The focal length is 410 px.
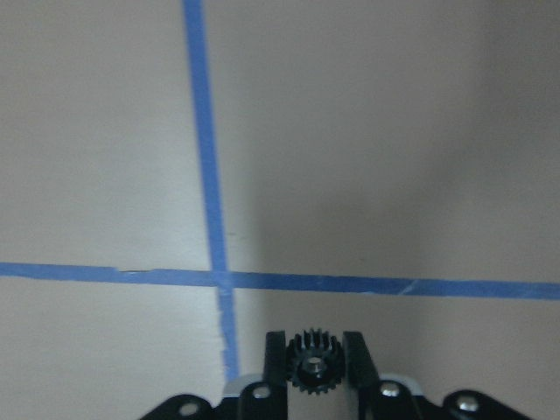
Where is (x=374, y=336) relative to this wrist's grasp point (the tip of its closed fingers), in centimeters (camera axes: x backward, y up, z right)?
(-7.1, -1.4, 4.0)

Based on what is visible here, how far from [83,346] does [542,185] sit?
27.9cm

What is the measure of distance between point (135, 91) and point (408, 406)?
0.625 feet

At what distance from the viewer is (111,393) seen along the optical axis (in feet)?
0.869

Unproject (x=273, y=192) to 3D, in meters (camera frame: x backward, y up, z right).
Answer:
(-0.217, 0.010, -0.005)

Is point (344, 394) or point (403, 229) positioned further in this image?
point (403, 229)

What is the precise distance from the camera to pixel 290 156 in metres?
0.211

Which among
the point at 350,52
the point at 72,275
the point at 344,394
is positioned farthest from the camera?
the point at 72,275

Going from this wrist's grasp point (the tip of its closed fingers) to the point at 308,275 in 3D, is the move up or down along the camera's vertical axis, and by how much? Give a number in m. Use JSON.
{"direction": "up", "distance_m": 0.022}

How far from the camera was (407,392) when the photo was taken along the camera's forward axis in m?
0.109

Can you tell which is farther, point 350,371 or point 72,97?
point 72,97

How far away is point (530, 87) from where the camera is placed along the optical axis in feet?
0.619

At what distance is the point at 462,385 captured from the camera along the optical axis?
232 millimetres

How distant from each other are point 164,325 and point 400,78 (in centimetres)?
19.2

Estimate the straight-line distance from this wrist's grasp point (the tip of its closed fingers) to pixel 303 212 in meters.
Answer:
0.081

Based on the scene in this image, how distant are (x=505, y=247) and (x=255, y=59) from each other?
15.9cm

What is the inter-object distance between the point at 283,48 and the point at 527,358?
21.1 cm

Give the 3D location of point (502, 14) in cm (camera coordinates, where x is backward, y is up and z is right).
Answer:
(-18.2, 8.9, 9.9)

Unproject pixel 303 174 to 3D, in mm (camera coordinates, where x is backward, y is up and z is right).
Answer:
(-212, 19, 11)

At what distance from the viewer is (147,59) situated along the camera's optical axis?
0.678ft

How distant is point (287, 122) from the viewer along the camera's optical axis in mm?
206

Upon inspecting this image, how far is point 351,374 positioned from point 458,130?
5.18 inches

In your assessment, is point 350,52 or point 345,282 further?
point 345,282

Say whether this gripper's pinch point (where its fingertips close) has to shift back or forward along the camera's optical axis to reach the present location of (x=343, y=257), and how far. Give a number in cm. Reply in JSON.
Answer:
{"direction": "forward", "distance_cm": 6.1}

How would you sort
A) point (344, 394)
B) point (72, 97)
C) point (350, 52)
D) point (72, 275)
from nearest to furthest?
point (344, 394) < point (350, 52) < point (72, 97) < point (72, 275)

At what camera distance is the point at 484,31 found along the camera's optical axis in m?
0.185

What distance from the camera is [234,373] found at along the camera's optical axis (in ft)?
0.817
